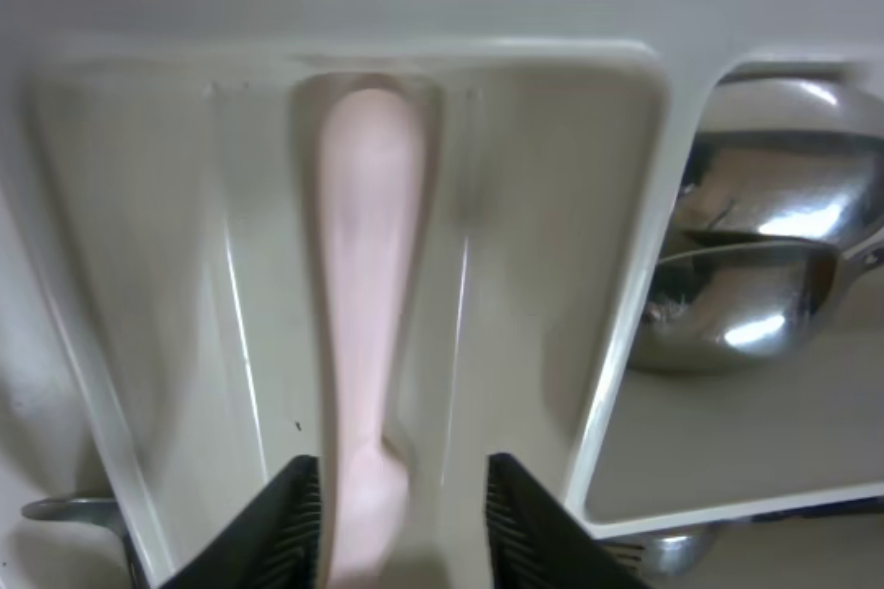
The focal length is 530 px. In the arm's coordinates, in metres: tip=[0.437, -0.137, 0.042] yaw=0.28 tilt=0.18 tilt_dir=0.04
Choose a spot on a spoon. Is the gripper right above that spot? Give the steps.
Spoon: pixel (801, 172)
Spot straight below the gripper: (376, 353)
Offset right in the image ≈ 0.101 m
Offset up in the image ≈ 0.043 m
Image right, in the arm's axes = (cos(yaw), sin(yaw)) = (cos(0.28), sin(0.28)) = (0.961, 0.276)
Image up, in the arm's axes = (-sin(yaw), cos(yaw)) = (-0.276, 0.961)
Move = offset right × image right + offset up × image up = 0.101 × (0.961, 0.276) + 0.043 × (-0.276, 0.961) = (0.085, 0.069) m
Target = tip + move = (0.437, -0.137) + (0.085, 0.069) = (0.522, -0.068) m
Distance to move = √(0.085² + 0.069²) = 0.109 m
Lined up (within 0.02 m)? 0.109 ≥ 0.02, so no
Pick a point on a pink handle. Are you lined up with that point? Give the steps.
Pink handle: pixel (370, 148)
Spot straight below the gripper: (376, 353)
Offset right in the image ≈ 0.000 m
Offset up in the image ≈ 0.050 m
Image right, in the arm's axes = (cos(yaw), sin(yaw)) = (cos(0.28), sin(0.28)) = (0.961, 0.276)
Image up, in the arm's axes = (-sin(yaw), cos(yaw)) = (-0.276, 0.961)
Move = offset right × image right + offset up × image up = 0.000 × (0.961, 0.276) + 0.050 × (-0.276, 0.961) = (-0.014, 0.048) m
Target = tip + move = (0.437, -0.137) + (-0.014, 0.048) = (0.423, -0.089) m
Distance to move = √((-0.014)² + 0.048²) = 0.050 m
Lined up (within 0.02 m)? 0.050 ≥ 0.02, so no
